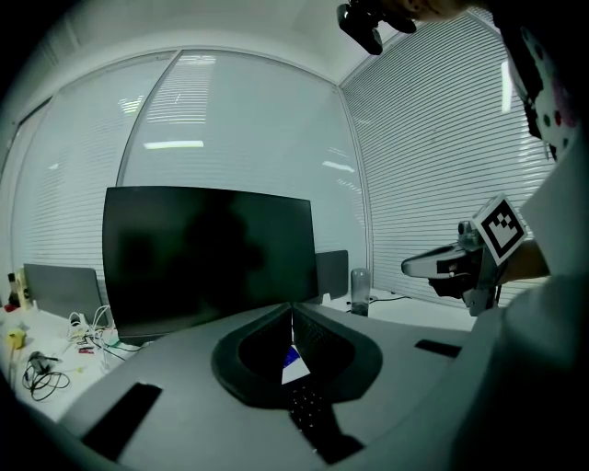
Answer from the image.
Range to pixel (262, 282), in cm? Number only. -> 37.8
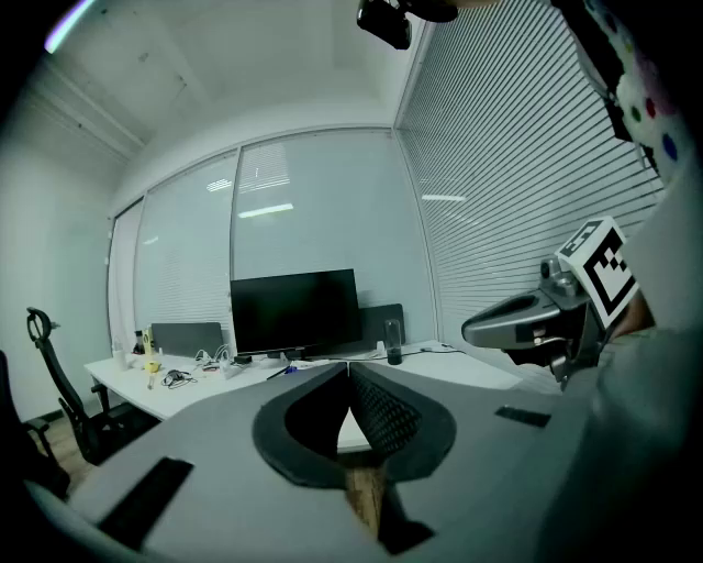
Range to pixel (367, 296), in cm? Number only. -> 96.3
